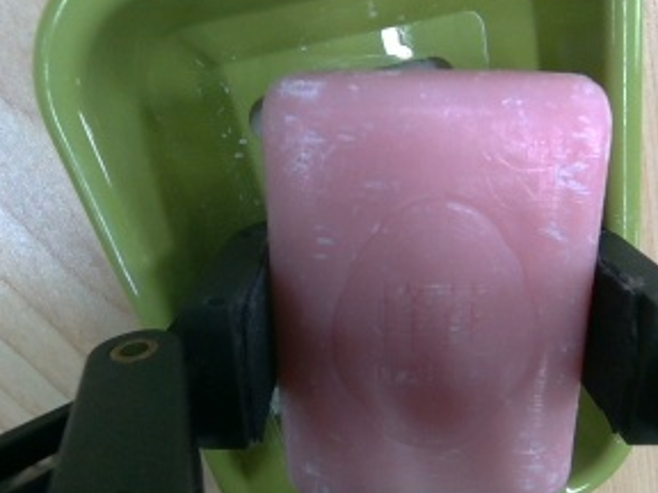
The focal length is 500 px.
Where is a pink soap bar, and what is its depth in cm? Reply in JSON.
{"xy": [435, 167], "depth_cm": 6.9}
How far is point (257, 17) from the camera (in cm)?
9.0
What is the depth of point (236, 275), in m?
0.07
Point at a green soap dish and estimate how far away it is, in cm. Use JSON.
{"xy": [170, 42], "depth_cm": 8.6}
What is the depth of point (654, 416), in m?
0.07
